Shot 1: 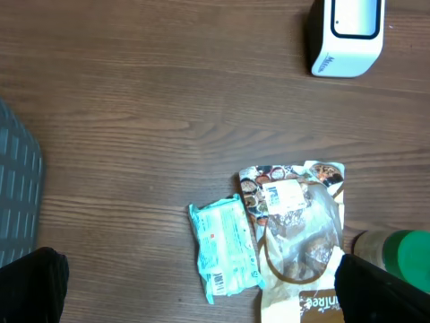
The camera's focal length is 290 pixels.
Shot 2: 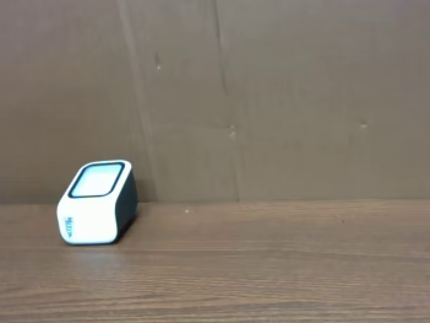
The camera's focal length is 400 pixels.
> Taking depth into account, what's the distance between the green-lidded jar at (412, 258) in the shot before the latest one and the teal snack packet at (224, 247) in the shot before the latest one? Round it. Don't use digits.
Twenty-one centimetres
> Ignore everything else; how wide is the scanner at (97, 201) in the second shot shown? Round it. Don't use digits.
Twelve centimetres
